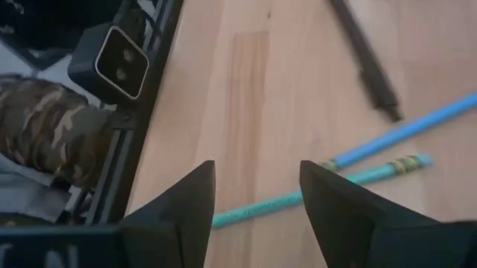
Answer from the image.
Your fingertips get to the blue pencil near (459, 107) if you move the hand 4.7 in to the right, 0.9 in up and 1.5 in forward.
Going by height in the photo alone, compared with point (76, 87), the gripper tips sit lower.
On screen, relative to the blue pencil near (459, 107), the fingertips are lower.
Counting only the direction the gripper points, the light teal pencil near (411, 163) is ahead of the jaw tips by 1.0 in.
